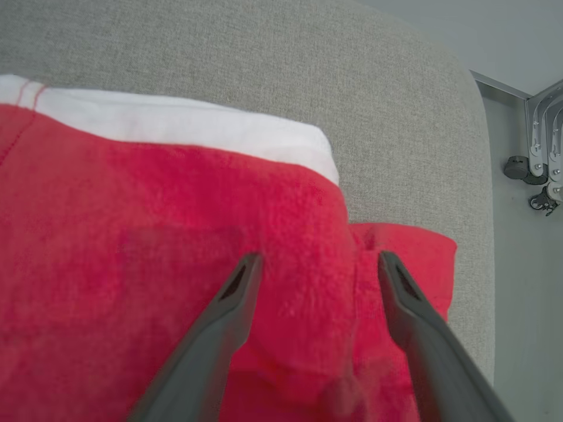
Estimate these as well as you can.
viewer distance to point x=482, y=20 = 50 centimetres
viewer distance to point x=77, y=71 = 15 centimetres
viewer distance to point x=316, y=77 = 19 centimetres
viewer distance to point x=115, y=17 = 16 centimetres
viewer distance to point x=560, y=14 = 46 centimetres
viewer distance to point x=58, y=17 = 16 centimetres
